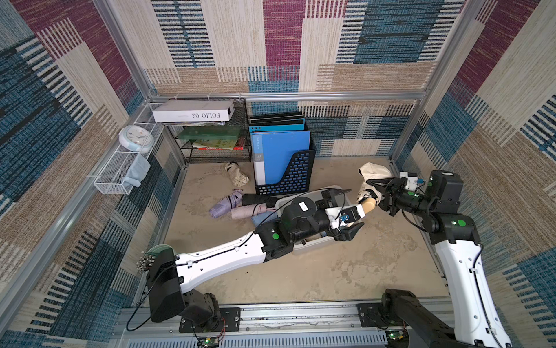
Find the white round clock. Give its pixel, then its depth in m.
(138, 139), 0.766 m
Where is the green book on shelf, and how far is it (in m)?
(193, 133), 0.994 m
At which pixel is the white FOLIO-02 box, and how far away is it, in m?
(224, 110), 0.806 m
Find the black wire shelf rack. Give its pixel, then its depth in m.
(229, 141), 1.040 m
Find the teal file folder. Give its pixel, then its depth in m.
(298, 124), 0.956 m
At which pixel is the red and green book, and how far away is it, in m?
(239, 144), 1.035 m
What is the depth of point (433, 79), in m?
0.899
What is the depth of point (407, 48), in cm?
83.2
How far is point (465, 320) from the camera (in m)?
0.396
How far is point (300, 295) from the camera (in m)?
0.803
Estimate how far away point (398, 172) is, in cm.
122.5
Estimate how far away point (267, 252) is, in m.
0.483
